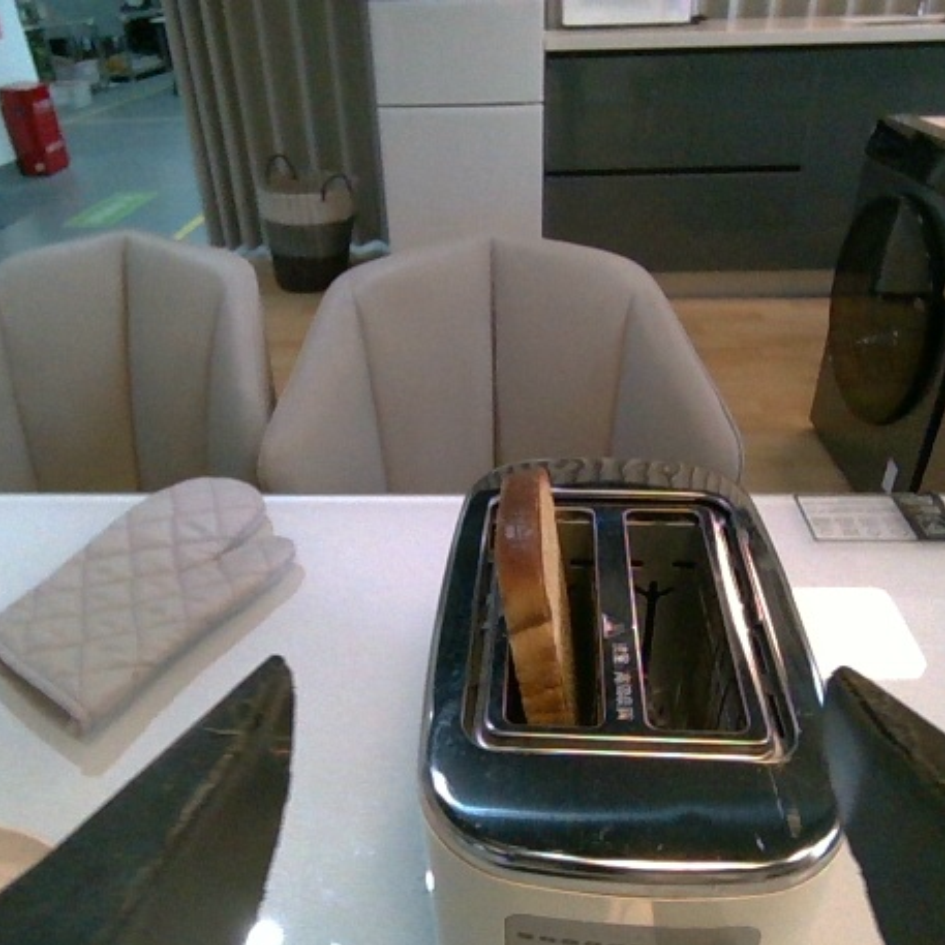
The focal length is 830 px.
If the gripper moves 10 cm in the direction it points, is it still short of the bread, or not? yes
